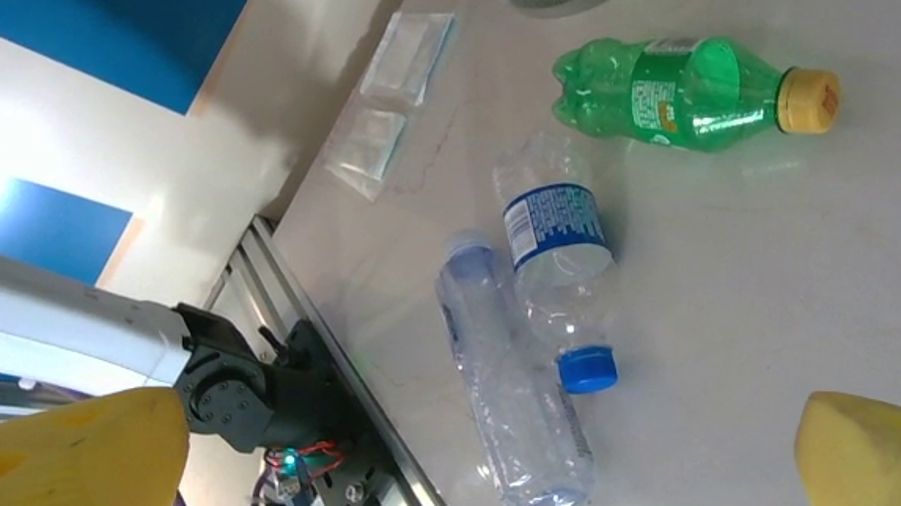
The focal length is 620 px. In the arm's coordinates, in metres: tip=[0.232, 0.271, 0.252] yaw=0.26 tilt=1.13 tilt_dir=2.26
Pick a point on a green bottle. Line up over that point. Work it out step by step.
Green bottle: at (708, 93)
Where the gripper would land: (877, 492)
Error right in the image ≈ -0.016 m
Error up in the image ≈ 0.180 m
Image right, in the arm's axes = (cos(yaw), sin(yaw)) = (cos(0.26), sin(0.26)) = (0.966, 0.257)
Image up, in the arm's axes = (-sin(yaw), cos(yaw)) = (-0.257, 0.966)
Move = error right × image right + error up × image up = -0.016 × (0.966, 0.257) + 0.180 × (-0.257, 0.966) = (-0.062, 0.170) m
Target = tip + move = (0.232, 0.271) + (-0.062, 0.170) = (0.170, 0.441) m
Distance to move = √((-0.062)² + 0.170²) = 0.181 m
Already lined up (within 0.02 m)? 0.181 ≥ 0.02, so no
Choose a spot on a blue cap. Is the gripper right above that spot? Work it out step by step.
Blue cap: at (588, 371)
Where the gripper would land: (877, 492)
Error right in the image ≈ -0.110 m
Error up in the image ≈ 0.059 m
Image right, in the arm's axes = (cos(yaw), sin(yaw)) = (cos(0.26), sin(0.26)) = (0.966, 0.257)
Image up, in the arm's axes = (-sin(yaw), cos(yaw)) = (-0.257, 0.966)
Move = error right × image right + error up × image up = -0.110 × (0.966, 0.257) + 0.059 × (-0.257, 0.966) = (-0.121, 0.029) m
Target = tip + move = (0.232, 0.271) + (-0.121, 0.029) = (0.111, 0.300) m
Distance to move = √((-0.121)² + 0.029²) = 0.124 m
Lined up (within 0.02 m)? 0.124 ≥ 0.02, so no
